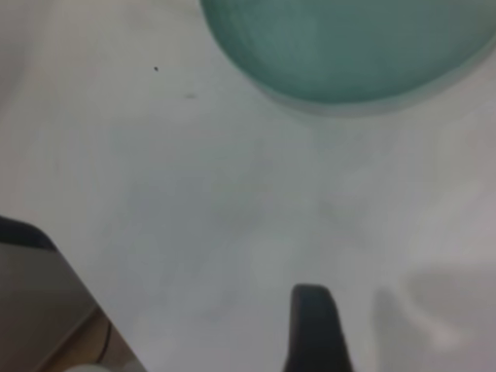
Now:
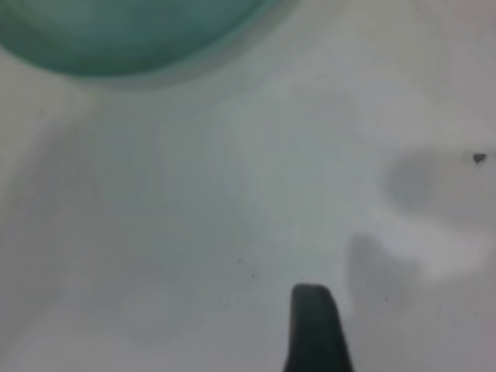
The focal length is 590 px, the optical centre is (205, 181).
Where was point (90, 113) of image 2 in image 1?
[307, 159]
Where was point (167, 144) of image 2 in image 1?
[367, 194]
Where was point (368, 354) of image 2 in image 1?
out of view
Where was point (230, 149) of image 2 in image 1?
[419, 208]
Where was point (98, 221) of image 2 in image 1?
[299, 242]
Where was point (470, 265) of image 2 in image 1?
out of view
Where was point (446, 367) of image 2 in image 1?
out of view
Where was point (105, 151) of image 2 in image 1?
[314, 190]
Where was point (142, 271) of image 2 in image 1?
[329, 287]
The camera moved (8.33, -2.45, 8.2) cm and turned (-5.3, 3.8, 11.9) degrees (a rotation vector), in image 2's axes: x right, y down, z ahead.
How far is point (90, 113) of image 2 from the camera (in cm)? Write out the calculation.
Same point in image 1: (307, 159)
Lens distortion: small
Without the rotation = (307, 159) rotated by (5.3, -3.8, -11.9) degrees = (256, 88)
Disparity in x = 256 - 90 = 166 px
Pixels from centre = 256 - 205 = 51 px
Depth = (focal length × move right - pixels from centre × move ahead) / disparity = (590 × 8.33 - 51 × 8.2) / 166 = (4914.7 - 418.2) / 166 = 4496.5 / 166 = 27.1 cm
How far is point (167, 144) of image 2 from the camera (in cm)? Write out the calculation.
Same point in image 1: (367, 194)
Lens distortion: small
Without the rotation = (367, 194) rotated by (5.3, -3.8, -11.9) degrees = (320, 111)
Disparity in x = 320 - 167 = 153 px
Pixels from centre = 320 - 205 = 115 px
Depth = (focal length × move right - pixels from centre × move ahead) / disparity = (590 × 8.33 - 115 × 8.2) / 153 = (4914.7 - 943) / 153 = 3971.7 / 153 = 26.0 cm
